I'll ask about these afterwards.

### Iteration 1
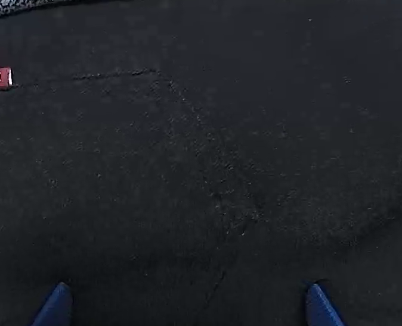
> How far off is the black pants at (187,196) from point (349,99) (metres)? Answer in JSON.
{"answer_m": 0.064}

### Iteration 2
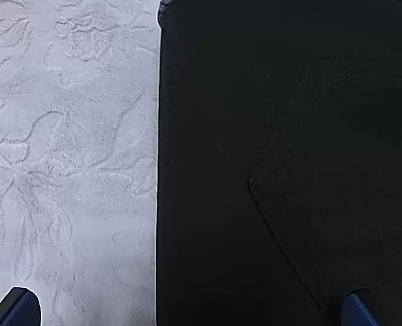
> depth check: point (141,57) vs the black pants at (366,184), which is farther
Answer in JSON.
{"answer": "point (141,57)"}
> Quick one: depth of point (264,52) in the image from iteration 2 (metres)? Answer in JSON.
{"answer_m": 0.125}
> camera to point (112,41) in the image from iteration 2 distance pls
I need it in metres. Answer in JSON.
{"answer_m": 0.192}
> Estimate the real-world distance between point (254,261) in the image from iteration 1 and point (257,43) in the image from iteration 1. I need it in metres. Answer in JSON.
{"answer_m": 0.072}
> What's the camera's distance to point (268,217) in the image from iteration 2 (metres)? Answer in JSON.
{"answer_m": 0.116}
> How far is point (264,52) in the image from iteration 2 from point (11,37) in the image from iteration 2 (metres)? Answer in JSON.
{"answer_m": 0.161}
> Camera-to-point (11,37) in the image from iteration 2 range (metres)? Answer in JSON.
{"answer_m": 0.197}
